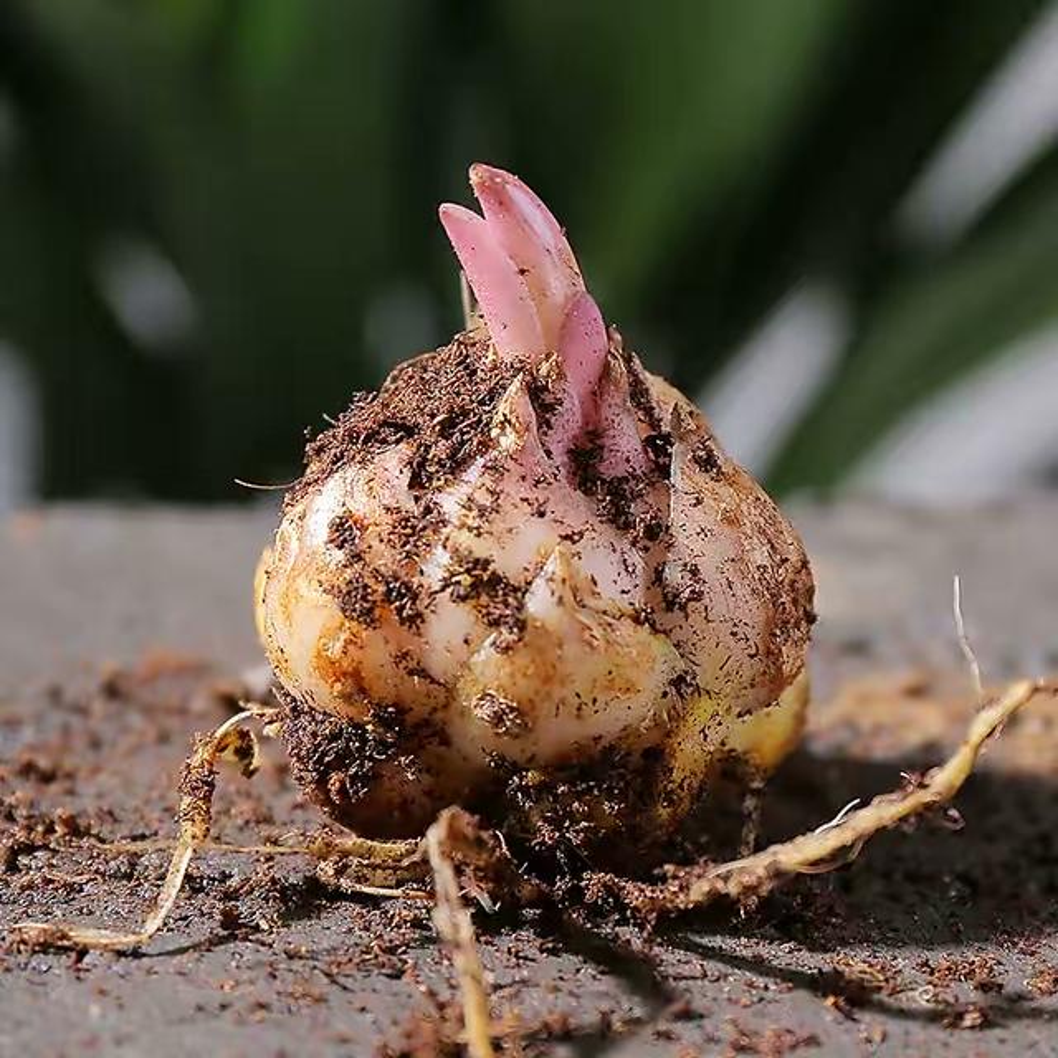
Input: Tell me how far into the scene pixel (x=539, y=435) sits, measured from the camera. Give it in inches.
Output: About 9.2 inches
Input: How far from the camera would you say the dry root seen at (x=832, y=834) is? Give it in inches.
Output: About 8.9 inches
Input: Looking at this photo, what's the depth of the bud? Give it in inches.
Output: About 8.9 inches
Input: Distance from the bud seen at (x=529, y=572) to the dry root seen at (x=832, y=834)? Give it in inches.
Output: About 1.4 inches
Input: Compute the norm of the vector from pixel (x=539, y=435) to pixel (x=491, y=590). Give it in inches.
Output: About 0.7 inches
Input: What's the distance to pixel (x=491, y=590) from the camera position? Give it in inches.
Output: About 8.9 inches
